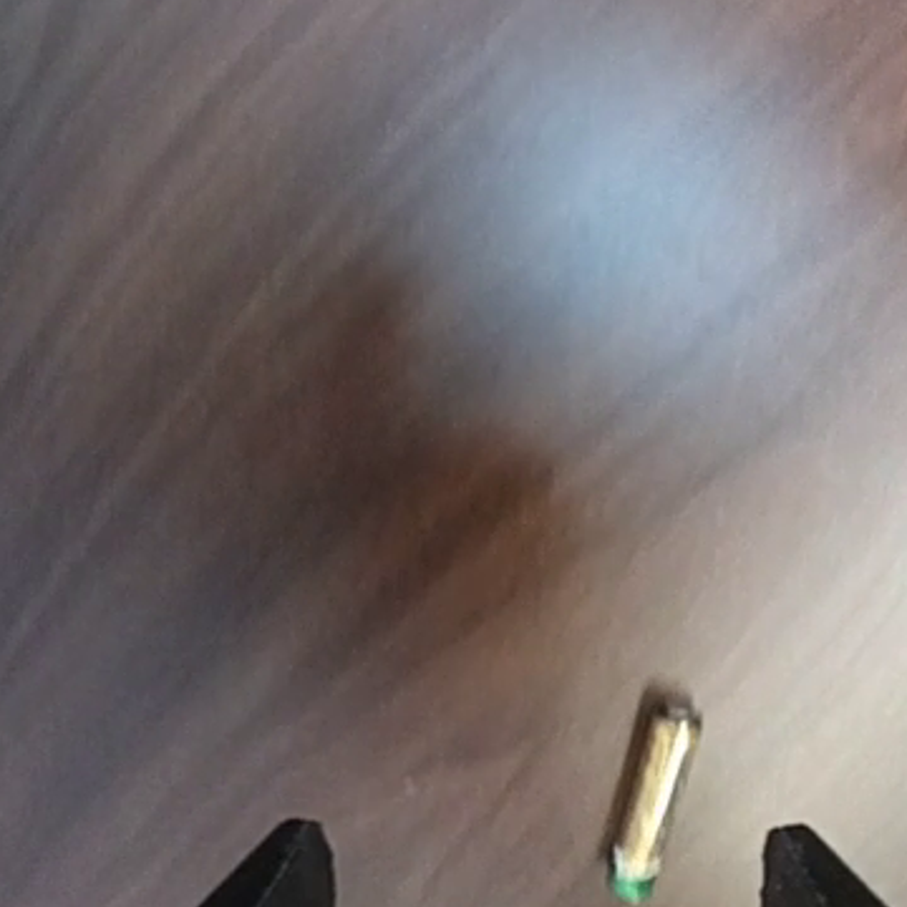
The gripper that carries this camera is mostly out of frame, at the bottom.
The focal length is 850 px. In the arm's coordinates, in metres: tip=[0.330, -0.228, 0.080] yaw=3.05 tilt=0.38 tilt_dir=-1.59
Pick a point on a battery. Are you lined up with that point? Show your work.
Battery: at (673, 724)
Spot straight below the gripper: (554, 677)
Offset right in the image ≈ 0.024 m
Offset up in the image ≈ -0.011 m
Image right, in the arm's axes = (cos(yaw), sin(yaw)) = (cos(3.05), sin(3.05)) = (-0.996, 0.091)
Image up, in the arm's axes = (-sin(yaw), cos(yaw)) = (-0.091, -0.996)
Move = offset right · image right + offset up · image up = 0.024 · (-0.996, 0.091) + (-0.011) · (-0.091, -0.996) = (-0.023, 0.013) m
Target = tip + move = (0.330, -0.228) + (-0.023, 0.013) = (0.307, -0.215) m
Distance to move = √((-0.023)² + 0.013²) = 0.026 m
Lined up (within 0.02 m)? 0.026 ≥ 0.02, so no
